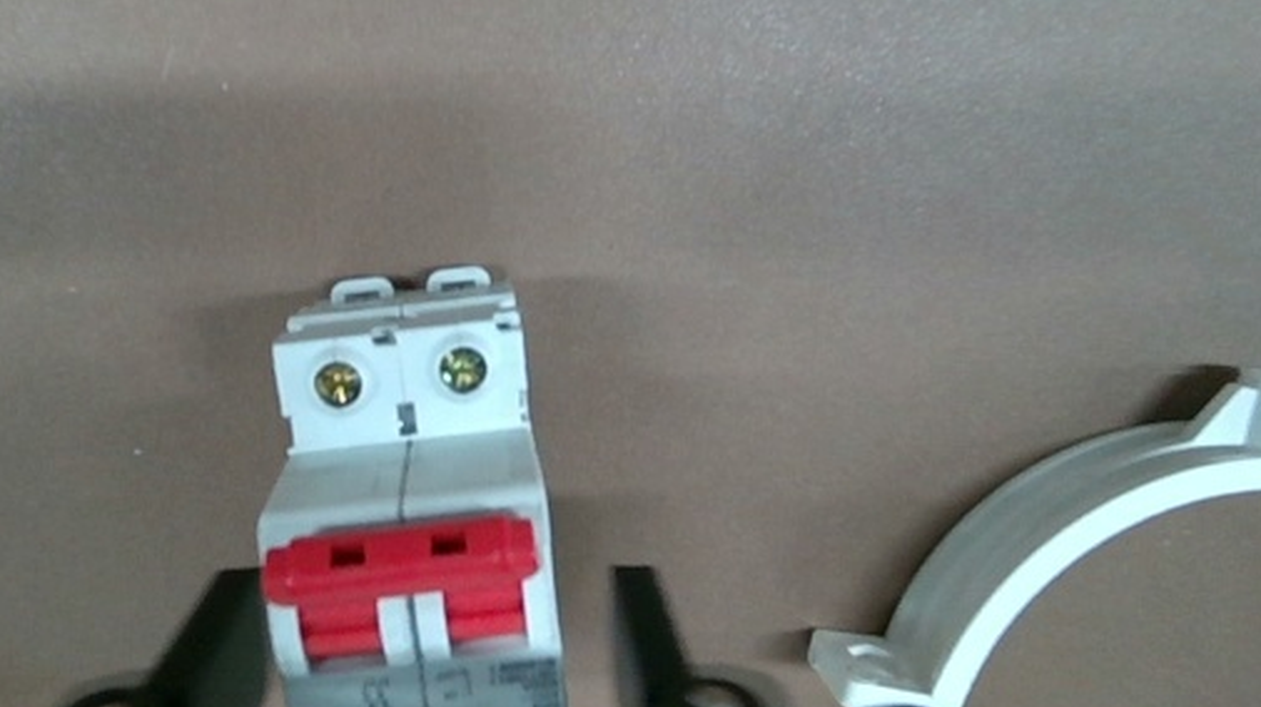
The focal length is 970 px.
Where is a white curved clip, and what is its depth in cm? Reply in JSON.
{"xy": [1105, 486], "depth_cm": 16.9}
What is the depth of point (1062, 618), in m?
0.189
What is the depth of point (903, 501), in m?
0.183
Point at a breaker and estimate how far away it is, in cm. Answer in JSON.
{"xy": [407, 543], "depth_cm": 10.9}
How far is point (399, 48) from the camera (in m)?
0.166
